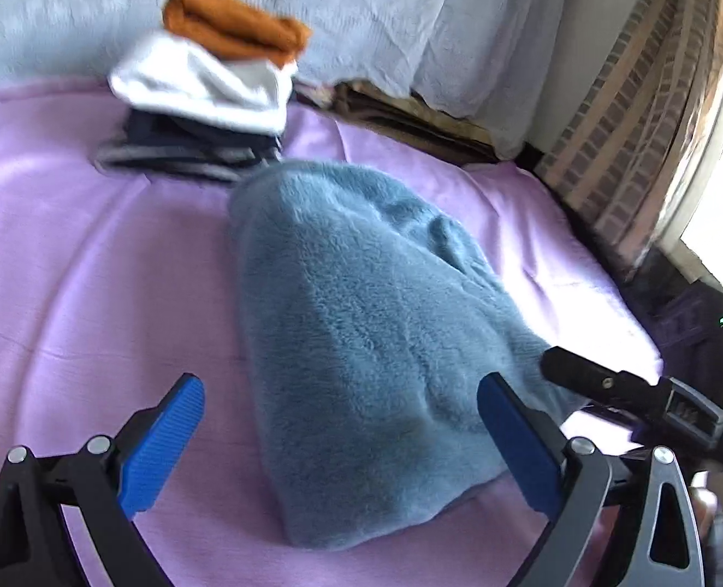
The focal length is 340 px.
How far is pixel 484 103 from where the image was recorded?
27.42 inches

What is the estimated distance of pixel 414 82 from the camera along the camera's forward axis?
1.908 feet

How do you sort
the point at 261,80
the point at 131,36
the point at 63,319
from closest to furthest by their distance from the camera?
the point at 63,319 < the point at 261,80 < the point at 131,36

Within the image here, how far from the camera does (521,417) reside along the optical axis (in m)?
0.083

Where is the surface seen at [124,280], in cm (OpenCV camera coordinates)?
(-14.5, -0.6, 16.9)

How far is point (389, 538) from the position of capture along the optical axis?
0.422 ft

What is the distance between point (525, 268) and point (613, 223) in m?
0.331

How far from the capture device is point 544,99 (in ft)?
2.391

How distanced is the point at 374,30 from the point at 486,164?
42.2cm

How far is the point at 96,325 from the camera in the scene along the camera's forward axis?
0.455 feet

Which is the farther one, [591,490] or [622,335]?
[622,335]

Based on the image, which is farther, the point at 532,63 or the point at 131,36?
the point at 532,63

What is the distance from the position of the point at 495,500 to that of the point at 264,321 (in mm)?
168

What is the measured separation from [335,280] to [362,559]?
0.131 m

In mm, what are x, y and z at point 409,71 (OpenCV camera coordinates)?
(100, -430, 545)

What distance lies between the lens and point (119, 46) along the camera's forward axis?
34.4 cm

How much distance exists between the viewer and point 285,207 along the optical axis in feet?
0.550

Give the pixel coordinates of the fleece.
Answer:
[357,342]
